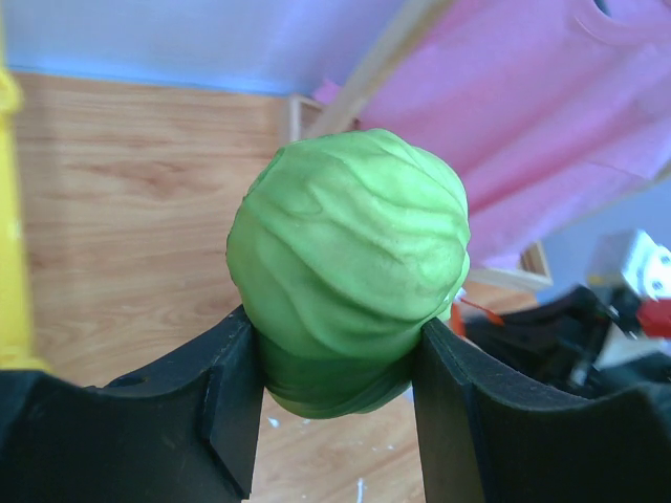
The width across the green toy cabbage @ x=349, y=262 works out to sixty-six millimetres.
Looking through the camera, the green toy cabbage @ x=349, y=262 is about one hundred two millimetres away.
